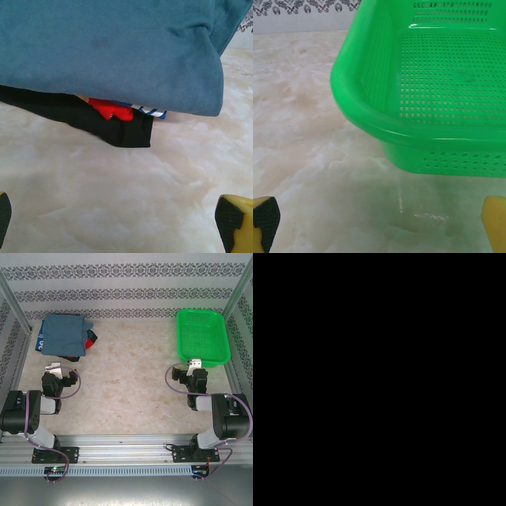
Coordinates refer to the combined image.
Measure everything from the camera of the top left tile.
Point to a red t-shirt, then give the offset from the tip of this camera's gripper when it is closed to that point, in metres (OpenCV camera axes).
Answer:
[110,111], offset (-0.009, -0.050, 0.104)

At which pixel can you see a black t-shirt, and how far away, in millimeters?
[114, 129], 207 millimeters

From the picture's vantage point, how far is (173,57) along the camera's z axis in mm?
172

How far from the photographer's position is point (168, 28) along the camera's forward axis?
0.179 meters

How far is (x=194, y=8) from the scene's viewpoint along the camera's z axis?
18.2 centimetres

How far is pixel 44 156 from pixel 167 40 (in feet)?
0.504

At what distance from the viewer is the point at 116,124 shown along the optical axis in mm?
206

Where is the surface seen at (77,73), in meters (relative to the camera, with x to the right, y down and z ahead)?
(-0.036, -0.039, 0.151)

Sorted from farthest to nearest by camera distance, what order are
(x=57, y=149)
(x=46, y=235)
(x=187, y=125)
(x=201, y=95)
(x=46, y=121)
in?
(x=187, y=125), (x=46, y=121), (x=57, y=149), (x=201, y=95), (x=46, y=235)

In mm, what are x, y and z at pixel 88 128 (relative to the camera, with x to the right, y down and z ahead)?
(-40, 2, 216)

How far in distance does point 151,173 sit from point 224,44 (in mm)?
133

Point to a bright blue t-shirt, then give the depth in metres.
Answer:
(151, 112), 0.184 metres

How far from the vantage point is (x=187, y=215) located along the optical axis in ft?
0.576

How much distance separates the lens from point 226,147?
242mm

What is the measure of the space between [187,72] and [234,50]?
35.5 centimetres

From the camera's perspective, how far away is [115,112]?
0.199 m

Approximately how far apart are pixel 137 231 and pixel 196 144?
12.1cm

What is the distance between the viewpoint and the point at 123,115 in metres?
0.203

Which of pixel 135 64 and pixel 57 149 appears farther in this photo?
pixel 57 149
